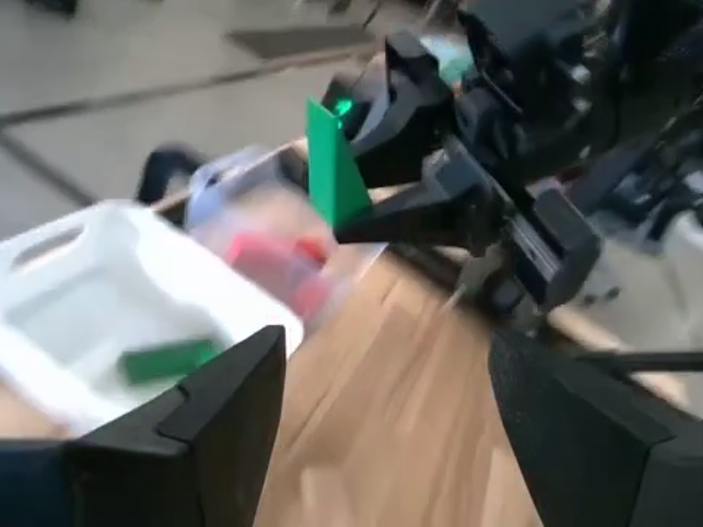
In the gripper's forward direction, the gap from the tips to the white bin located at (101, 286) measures 0.28 meters.
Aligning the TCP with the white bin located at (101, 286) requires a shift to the left.
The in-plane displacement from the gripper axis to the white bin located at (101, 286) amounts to 0.23 meters left and 0.10 meters down.
